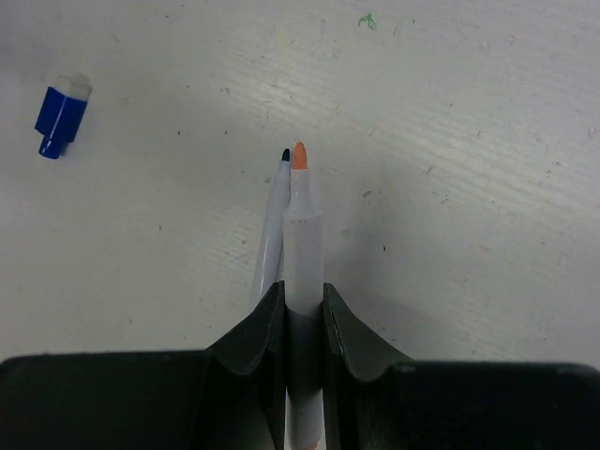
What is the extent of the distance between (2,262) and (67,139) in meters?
0.088

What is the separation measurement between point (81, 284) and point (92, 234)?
0.029 metres

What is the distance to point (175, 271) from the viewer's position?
18.1 cm

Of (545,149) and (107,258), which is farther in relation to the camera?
(107,258)

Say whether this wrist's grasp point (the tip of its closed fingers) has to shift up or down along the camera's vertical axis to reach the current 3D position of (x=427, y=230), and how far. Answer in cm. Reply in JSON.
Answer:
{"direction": "up", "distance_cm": 1.8}

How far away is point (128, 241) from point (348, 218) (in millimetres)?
112

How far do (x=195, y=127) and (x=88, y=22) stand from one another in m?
0.076

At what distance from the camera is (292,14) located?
0.153m

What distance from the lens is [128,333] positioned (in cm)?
19.3

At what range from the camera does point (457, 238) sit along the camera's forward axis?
0.150 metres

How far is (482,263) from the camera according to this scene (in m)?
0.149

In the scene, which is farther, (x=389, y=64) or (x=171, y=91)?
(x=171, y=91)

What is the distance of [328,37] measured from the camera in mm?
151

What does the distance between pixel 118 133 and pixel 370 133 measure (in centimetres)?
12.2

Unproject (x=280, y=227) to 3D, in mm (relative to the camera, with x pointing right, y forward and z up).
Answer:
(-12, 166, 2)

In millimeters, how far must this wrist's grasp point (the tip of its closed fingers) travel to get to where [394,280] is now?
39

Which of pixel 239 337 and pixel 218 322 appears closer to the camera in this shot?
pixel 239 337

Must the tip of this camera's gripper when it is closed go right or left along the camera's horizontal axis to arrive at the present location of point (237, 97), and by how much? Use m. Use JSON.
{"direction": "left", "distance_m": 0.030}

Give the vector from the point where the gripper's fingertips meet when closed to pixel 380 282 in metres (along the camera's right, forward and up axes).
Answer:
(0.033, 0.010, -0.004)

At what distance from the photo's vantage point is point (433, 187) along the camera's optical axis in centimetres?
14.9

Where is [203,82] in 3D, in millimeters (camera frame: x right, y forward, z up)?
(-47, 166, 67)

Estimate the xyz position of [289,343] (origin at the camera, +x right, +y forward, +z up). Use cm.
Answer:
(-0.6, 11.7, -3.6)

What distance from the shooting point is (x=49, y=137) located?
0.574 feet

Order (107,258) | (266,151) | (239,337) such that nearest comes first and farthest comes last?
(239,337), (266,151), (107,258)

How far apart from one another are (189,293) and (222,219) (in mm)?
42

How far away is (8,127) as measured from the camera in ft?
0.635

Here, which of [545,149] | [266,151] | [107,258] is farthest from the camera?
[107,258]
